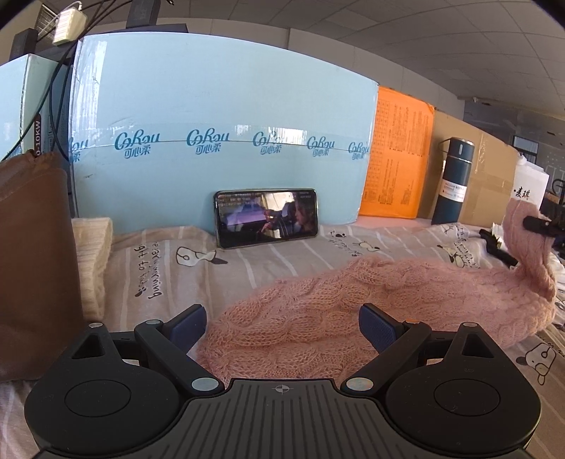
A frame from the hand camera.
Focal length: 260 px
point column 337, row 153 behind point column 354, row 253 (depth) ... 2.5 inches
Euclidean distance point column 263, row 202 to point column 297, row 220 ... 2.4 inches
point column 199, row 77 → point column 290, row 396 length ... 12.7 inches
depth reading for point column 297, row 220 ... 15.3 inches
